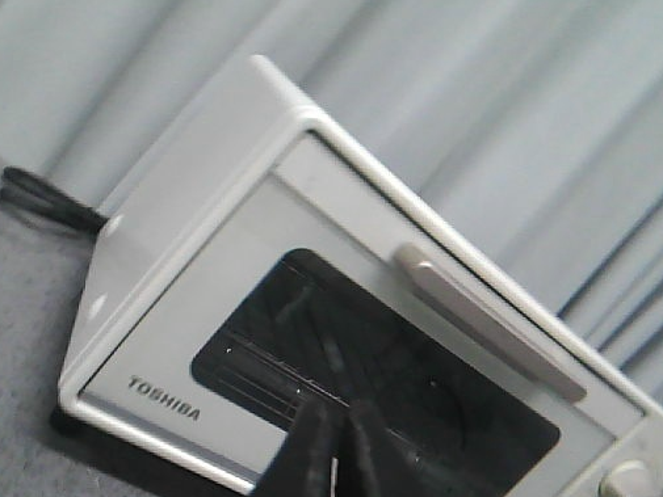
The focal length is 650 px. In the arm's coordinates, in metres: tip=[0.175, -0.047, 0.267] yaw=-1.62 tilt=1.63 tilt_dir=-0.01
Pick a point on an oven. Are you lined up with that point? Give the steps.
Oven: pixel (183, 318)
Going straight down, the gripper lands: below the picture
Offset right in the picture ~ -0.030 m
Offset up in the picture ~ 0.187 m
Picture right, in the arm's axes = (cos(yaw), sin(yaw)) = (cos(-1.62), sin(-1.62)) = (-0.049, -0.999)
Picture up, in the arm's axes = (-sin(yaw), cos(yaw)) = (0.999, -0.049)
Move = offset right * picture right + offset up * picture up = -0.030 * (-0.049, -0.999) + 0.187 * (0.999, -0.049) = (0.188, 0.021) m
Target = tip + move = (0.175, -0.047) + (0.188, 0.021) = (0.363, -0.026) m
Length of the move = sqrt(0.188**2 + 0.021**2) = 0.189 m
Lined up (within 0.02 m)? 0.189 >= 0.02, so no
